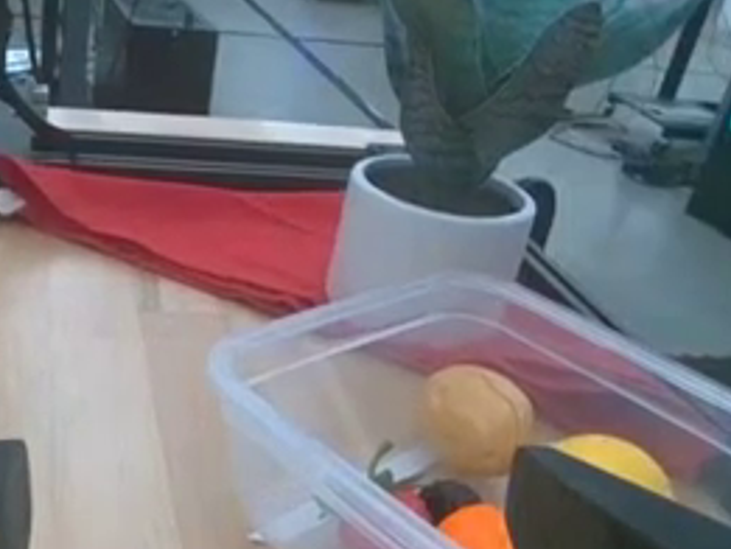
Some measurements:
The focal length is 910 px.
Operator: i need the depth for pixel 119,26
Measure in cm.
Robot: 229.6 centimetres, roughly.
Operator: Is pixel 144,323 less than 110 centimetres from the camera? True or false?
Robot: True.
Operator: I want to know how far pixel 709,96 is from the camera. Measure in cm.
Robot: It's roughly 416.3 centimetres from the lens.
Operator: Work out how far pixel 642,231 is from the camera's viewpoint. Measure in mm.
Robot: Roughly 3314 millimetres from the viewpoint.
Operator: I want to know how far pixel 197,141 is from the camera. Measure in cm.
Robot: The camera is 68.7 centimetres from pixel 197,141.
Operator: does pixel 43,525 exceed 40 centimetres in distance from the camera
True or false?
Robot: False.
